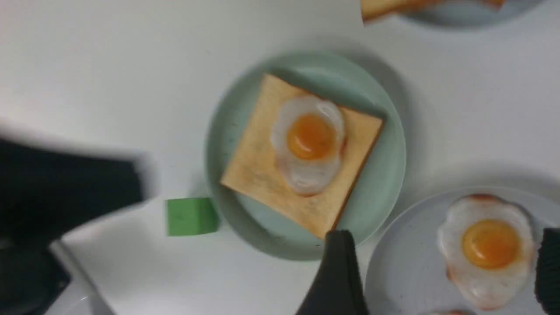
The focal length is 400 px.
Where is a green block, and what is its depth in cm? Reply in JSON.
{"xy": [193, 220], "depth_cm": 38.1}
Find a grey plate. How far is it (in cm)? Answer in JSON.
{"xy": [460, 13], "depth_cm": 33.6}
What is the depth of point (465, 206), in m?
0.330
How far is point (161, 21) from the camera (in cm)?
44.3
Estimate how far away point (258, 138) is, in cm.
38.1
